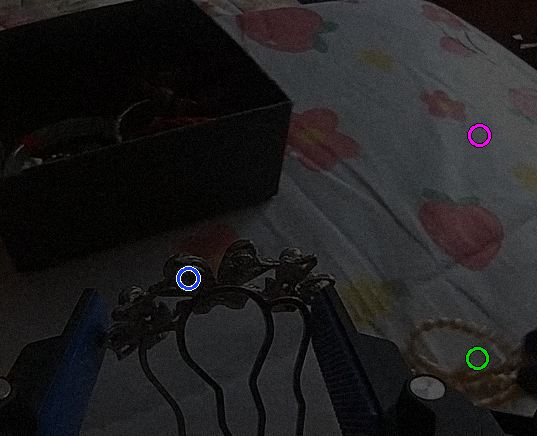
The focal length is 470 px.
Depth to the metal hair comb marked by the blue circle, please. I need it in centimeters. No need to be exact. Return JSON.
{"result_cm": 12}
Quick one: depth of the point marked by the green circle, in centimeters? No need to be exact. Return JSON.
{"result_cm": 18}
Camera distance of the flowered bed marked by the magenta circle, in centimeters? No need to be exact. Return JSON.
{"result_cm": 28}
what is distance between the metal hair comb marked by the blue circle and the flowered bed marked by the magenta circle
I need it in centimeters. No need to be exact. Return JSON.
{"result_cm": 24}
